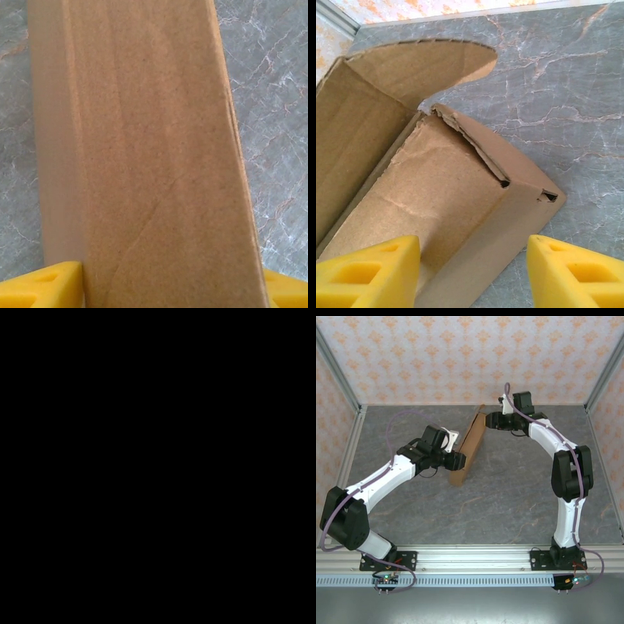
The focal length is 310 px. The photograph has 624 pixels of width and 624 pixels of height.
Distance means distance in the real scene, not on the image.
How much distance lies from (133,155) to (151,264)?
2.6 cm

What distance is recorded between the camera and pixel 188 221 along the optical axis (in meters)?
0.065

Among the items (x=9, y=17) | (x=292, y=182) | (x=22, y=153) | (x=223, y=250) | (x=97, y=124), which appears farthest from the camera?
(x=292, y=182)

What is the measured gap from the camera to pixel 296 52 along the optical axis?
35.2 centimetres

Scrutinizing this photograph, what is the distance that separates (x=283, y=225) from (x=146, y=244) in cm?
26.0

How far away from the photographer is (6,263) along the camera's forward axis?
212 mm

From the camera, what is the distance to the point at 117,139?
8.1 centimetres

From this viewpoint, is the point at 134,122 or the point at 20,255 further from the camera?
the point at 20,255

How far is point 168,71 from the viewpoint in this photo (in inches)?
2.88

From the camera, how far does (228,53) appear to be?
32.0 centimetres

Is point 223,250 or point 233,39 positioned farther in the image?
point 233,39

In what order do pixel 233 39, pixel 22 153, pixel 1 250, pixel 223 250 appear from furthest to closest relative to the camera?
1. pixel 233 39
2. pixel 22 153
3. pixel 1 250
4. pixel 223 250

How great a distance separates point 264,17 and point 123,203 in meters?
0.346

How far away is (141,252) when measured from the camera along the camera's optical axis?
0.232ft

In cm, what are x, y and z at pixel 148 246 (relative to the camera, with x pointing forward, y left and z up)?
(7.0, 0.1, -2.2)

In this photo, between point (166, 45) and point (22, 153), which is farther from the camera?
point (22, 153)

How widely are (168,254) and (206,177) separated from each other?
0.062 ft

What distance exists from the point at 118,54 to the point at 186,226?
49 millimetres

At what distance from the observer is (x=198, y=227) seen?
2.52 inches

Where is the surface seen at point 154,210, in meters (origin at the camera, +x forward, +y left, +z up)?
(0.071, 0.000, -0.013)

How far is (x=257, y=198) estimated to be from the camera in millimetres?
290

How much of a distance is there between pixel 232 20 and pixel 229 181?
1.040 feet

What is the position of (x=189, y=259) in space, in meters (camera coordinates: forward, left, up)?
(0.064, -0.007, -0.022)
